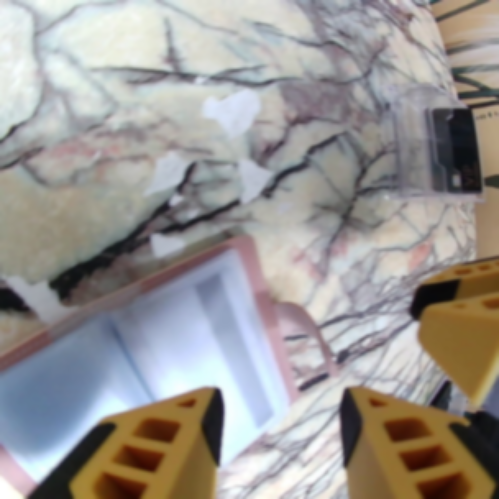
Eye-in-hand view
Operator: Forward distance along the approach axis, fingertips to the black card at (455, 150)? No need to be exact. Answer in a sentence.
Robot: The gripper's remaining advance to be level with the black card at (455, 150) is 0.22 m.
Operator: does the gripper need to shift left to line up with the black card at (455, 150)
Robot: No
